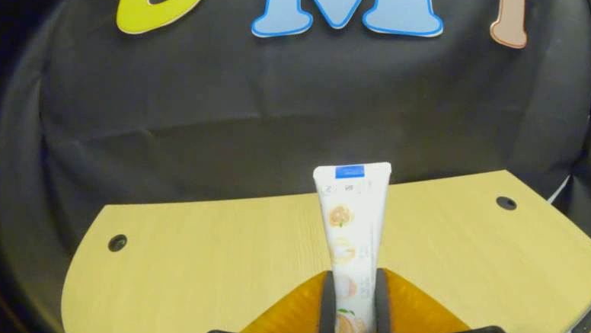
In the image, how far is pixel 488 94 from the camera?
0.450 m

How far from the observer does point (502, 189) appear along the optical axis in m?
0.486

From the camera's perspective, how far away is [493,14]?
33.3 centimetres

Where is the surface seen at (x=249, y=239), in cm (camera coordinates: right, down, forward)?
(-9.3, 15.4, 44.1)

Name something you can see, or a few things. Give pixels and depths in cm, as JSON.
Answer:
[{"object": "draped black cloth wall", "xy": [324, 98], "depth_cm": 49.3}, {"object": "pale wooden desktop", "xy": [210, 266], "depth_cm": 37.9}]

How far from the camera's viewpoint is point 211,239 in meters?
0.444

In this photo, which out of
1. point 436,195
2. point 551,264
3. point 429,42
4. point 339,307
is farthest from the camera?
point 436,195

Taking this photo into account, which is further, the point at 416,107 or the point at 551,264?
the point at 416,107

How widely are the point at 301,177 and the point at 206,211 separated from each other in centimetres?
24.7

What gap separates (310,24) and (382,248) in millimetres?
509

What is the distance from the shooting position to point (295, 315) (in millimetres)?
93

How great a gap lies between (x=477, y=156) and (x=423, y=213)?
0.289 m

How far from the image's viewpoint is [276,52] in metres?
0.449

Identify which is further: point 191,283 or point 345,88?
point 345,88

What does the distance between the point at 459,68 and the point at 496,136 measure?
259mm

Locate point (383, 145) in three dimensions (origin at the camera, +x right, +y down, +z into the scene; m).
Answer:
(0.203, -0.058, 0.537)

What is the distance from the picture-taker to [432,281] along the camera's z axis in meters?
0.300

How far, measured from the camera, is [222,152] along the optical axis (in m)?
0.563
